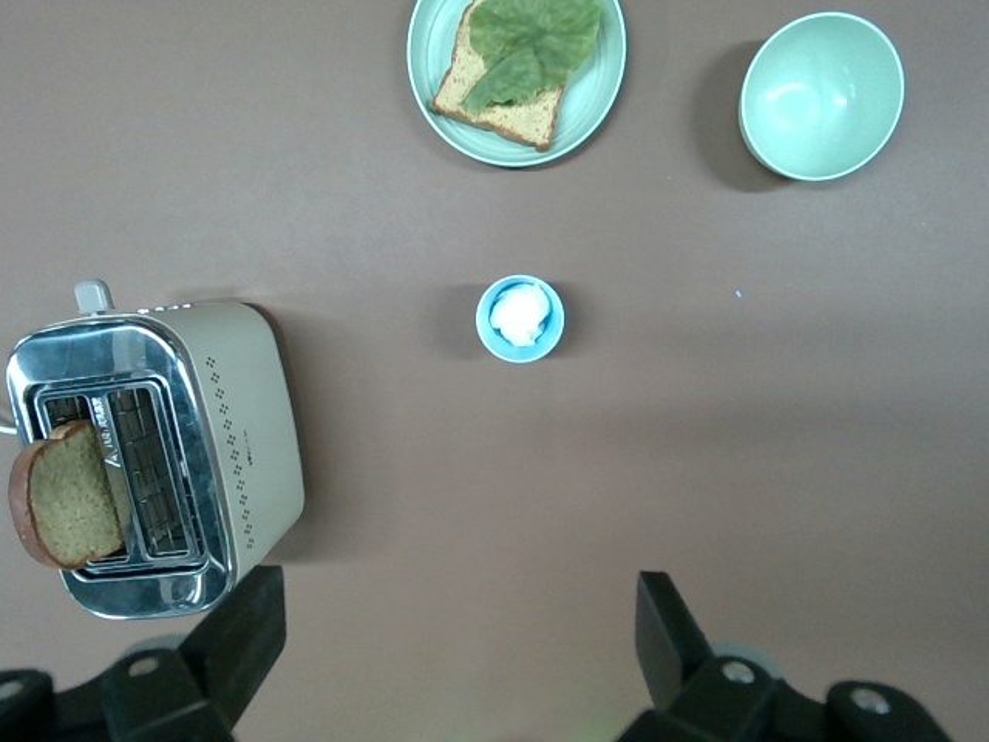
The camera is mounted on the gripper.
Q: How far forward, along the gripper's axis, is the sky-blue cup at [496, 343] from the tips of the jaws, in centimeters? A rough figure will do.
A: 40cm.
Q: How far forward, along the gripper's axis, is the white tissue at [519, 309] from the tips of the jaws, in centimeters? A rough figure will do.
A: 41cm.
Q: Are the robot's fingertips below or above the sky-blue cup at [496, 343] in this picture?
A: Below.
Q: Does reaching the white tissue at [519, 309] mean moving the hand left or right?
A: Right.
